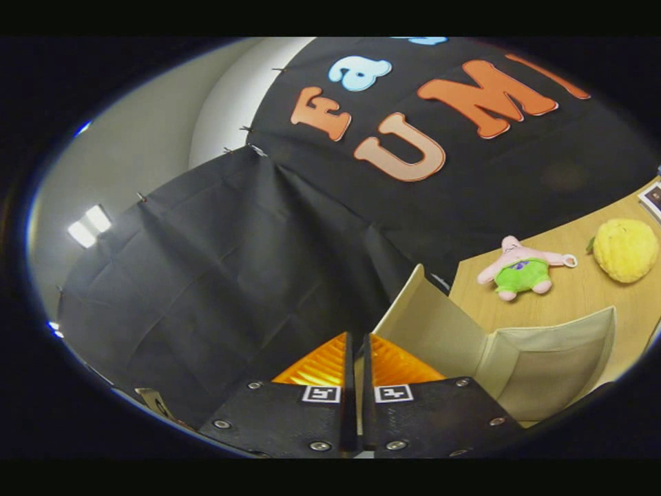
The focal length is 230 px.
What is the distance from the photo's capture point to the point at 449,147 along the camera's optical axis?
1.914 feet

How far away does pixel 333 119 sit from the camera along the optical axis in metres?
0.746

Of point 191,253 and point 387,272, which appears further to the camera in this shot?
point 387,272

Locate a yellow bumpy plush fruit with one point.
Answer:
(625, 251)

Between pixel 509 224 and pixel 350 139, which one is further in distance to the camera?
pixel 350 139

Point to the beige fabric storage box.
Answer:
(551, 358)

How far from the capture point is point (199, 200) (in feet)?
2.629

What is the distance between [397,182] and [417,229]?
24.2 cm

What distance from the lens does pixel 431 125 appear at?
0.568 metres

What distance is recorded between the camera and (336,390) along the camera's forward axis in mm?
69

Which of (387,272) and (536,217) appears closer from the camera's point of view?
(536,217)

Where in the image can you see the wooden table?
(580, 303)

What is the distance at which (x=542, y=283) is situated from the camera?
0.990 feet

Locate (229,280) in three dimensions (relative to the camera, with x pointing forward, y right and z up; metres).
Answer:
(0.753, -0.368, -0.127)

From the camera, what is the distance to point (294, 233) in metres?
0.914

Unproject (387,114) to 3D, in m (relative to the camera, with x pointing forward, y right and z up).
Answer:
(0.630, 0.177, 0.529)

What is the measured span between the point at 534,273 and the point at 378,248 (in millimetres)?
707

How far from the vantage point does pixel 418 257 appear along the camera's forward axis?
3.243 feet

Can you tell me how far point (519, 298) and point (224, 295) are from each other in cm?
88.6

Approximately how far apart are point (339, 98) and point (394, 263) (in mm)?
838
